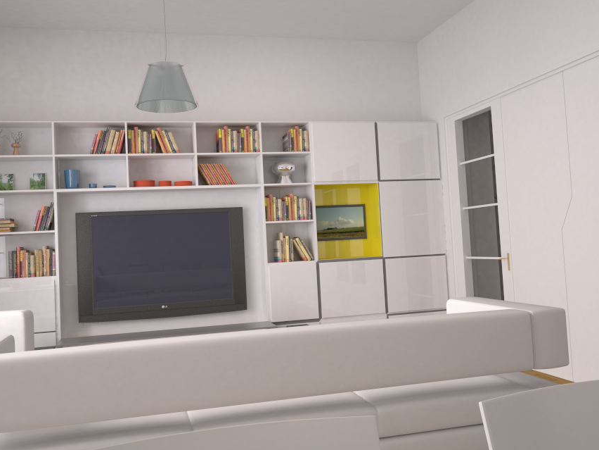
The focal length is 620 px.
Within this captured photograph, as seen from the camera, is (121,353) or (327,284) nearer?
(121,353)

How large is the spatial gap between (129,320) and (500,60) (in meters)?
4.37

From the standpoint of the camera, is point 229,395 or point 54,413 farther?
point 229,395

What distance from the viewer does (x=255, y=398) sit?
8.02 ft

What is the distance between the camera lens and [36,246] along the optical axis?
6.09 meters

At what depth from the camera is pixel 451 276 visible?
22.3 feet

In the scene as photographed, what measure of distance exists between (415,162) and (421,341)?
14.5 ft

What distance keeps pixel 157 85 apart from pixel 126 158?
186 centimetres

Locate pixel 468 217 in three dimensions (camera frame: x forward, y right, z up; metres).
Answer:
(6.56, 1.78, 0.07)

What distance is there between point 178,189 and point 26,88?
1.83 metres

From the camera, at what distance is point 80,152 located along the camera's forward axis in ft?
20.4

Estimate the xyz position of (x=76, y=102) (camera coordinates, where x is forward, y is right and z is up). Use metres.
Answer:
(6.32, -2.27, 1.25)

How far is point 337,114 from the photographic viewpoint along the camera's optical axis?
704cm

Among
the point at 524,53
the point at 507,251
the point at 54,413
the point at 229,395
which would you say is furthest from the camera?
the point at 507,251

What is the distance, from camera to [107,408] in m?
2.30

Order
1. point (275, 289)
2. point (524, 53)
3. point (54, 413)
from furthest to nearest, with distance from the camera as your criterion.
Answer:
point (275, 289), point (524, 53), point (54, 413)

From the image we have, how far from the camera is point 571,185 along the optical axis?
16.0 ft

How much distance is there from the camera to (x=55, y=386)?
2.26m

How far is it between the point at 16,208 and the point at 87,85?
142 cm

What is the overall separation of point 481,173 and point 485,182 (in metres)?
0.11

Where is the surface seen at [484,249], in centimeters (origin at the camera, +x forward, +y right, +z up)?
(683, 202, -27)

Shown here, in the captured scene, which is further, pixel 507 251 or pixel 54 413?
pixel 507 251

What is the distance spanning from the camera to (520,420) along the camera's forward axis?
3.48 feet
